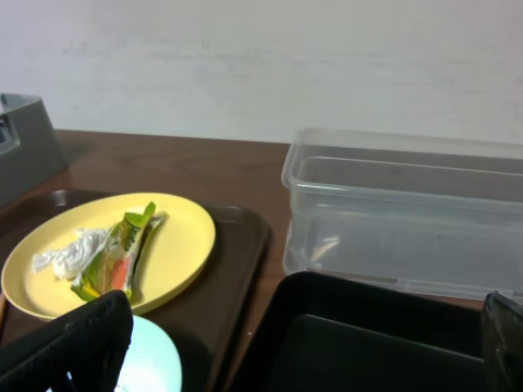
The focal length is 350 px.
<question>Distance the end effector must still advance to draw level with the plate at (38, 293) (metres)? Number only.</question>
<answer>0.166</answer>
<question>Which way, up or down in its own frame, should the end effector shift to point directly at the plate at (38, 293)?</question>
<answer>down</answer>
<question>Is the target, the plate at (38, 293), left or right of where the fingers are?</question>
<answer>left</answer>
